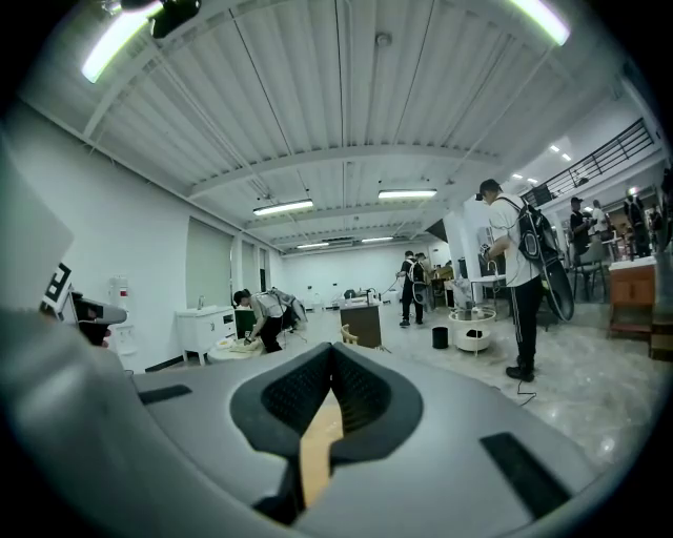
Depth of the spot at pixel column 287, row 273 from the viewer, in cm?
494.7 centimetres
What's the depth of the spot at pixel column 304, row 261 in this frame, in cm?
500.1 centimetres
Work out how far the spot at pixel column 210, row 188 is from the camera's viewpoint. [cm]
195.3 centimetres
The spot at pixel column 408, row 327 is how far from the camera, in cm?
295.2 centimetres
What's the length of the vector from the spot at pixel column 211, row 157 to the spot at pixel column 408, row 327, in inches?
174.2 inches
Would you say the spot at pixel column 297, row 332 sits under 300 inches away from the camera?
yes
